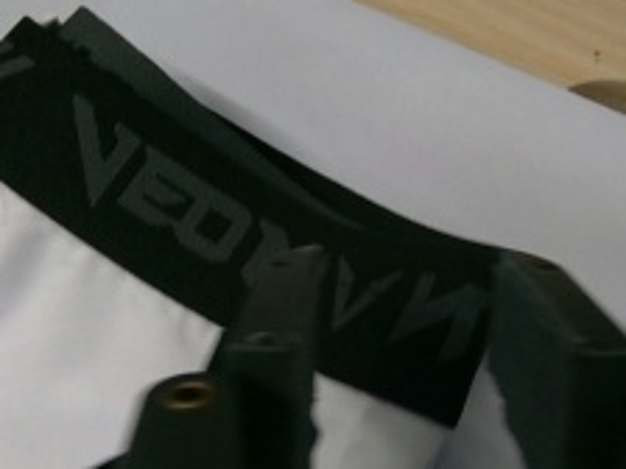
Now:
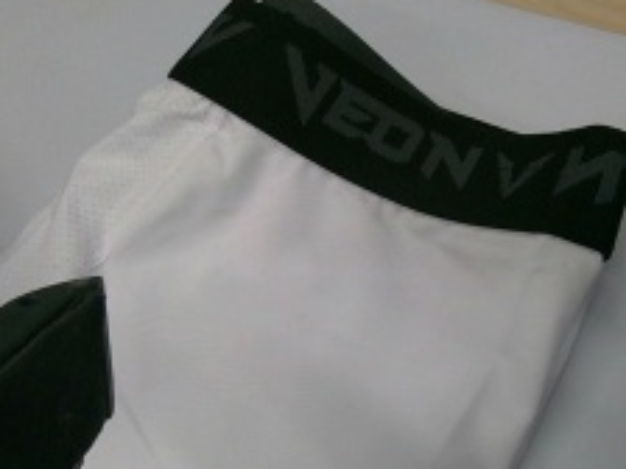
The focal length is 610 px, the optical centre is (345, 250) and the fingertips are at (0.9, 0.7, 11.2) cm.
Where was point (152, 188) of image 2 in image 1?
out of view
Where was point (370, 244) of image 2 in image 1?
[168, 372]
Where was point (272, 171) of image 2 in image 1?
[53, 263]
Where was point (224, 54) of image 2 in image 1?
out of view
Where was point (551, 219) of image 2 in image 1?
[385, 373]
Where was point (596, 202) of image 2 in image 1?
[442, 357]
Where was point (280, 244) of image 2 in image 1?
[58, 362]
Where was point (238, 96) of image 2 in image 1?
[11, 161]
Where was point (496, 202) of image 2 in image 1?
[324, 333]
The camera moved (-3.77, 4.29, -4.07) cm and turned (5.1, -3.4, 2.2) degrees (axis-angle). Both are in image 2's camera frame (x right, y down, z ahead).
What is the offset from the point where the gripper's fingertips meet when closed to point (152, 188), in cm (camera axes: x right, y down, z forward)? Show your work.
In image 1: out of view, so can't triangulate
Depth by eye ≈ 19.1 cm
Right of the camera = (x - centre x) × depth / focal length = (152 - 345) × 19.1 / 610 = -6.0 cm
Down from the camera = (y - centre y) × depth / focal length = (188 - 250) × 19.1 / 610 = -1.9 cm
From the fingertips = (right, down, depth) - fingertips = (-6.0, -1.9, 19.1) - (0.9, 0.7, 11.2) = (-6.9, -2.6, 7.9) cm
Between the fingers? no
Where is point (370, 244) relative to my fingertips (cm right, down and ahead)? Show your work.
In image 1: (168, 372)
Lens distortion: small
Without the rotation = (168, 372) rotated by (-5.1, 3.4, -2.2) degrees = (209, 433)
Parallax in y = 433 - 244 = 189 px
Pixels from centre = 433 - 250 = 183 px
Depth = (focal length × move down - pixels from centre × move ahead) / parallax = (610 × 4.29 - 183 × (-4.07)) / 189 = (2616.9 - (-744.81)) / 189 = 3361.71 / 189 = 17.8 cm
Right of the camera = (x - centre x) × depth / focal length = (370 - 345) × 17.8 / 610 = 0.7 cm
Down from the camera = (y - centre y) × depth / focal length = (244 - 250) × 17.8 / 610 = -0.2 cm
From the fingertips = (right, down, depth) - fingertips = (0.7, -0.2, 17.8) - (0.9, 0.7, 11.2) = (-0.2, -0.9, 6.6) cm
Between the fingers? no
